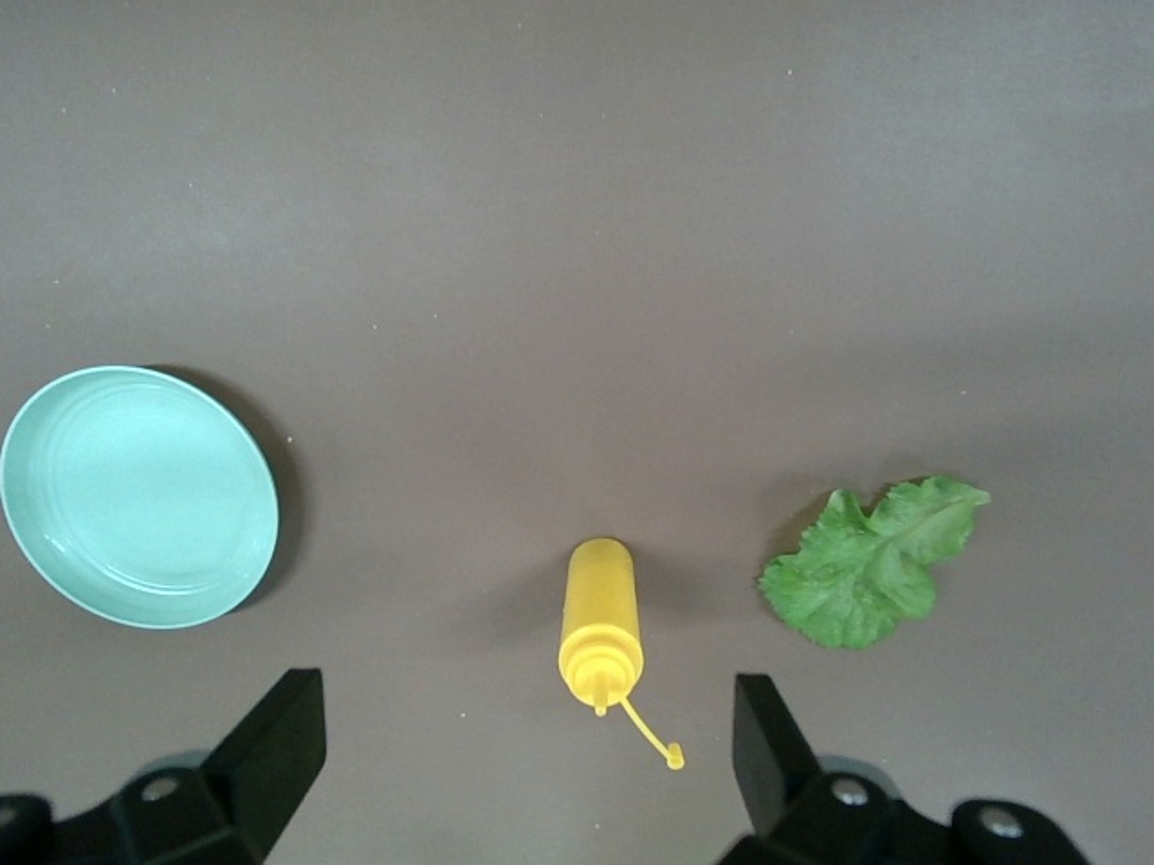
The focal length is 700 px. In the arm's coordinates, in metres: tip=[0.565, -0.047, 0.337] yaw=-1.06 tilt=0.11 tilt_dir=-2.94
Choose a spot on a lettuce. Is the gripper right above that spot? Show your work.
Lettuce: at (871, 564)
Where the gripper would land: (577, 415)
Offset right in the picture ≈ 0.212 m
Offset up in the picture ≈ -0.109 m
Picture right, in the arm's axes = (cos(yaw), sin(yaw)) = (cos(-1.06), sin(-1.06)) = (0.489, -0.872)
Picture up, in the arm's axes = (-sin(yaw), cos(yaw)) = (0.872, 0.489)
Move = offset right × picture right + offset up × picture up = 0.212 × (0.489, -0.872) + (-0.109) × (0.872, 0.489) = (0.009, -0.238) m
New position = tip + move = (0.565, -0.047) + (0.009, -0.238) = (0.574, -0.285) m
Distance to move = √(0.009² + (-0.238)²) = 0.238 m
Lined up (within 0.02 m)? 0.238 ≥ 0.02, so no
